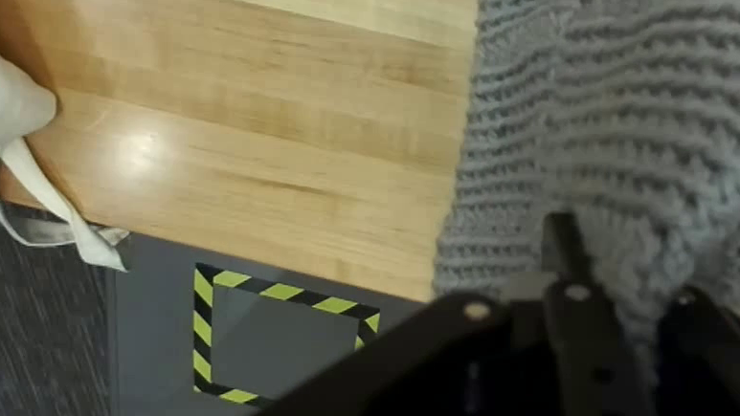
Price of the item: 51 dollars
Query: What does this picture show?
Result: A dark gripper reaches over a grey ribbed knit fabric on a light wooden tabletop, with a white item with straps at the left and a yellow-and-black striped outline on a dark grey surface below.
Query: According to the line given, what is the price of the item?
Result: The price of the item is 51 dollars.
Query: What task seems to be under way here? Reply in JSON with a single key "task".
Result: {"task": "handling a knitted fabric item on a table with a gripper"}
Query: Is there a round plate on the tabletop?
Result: No, there is no round plate on the tabletop.
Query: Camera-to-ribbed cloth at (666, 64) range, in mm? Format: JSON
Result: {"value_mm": 141}
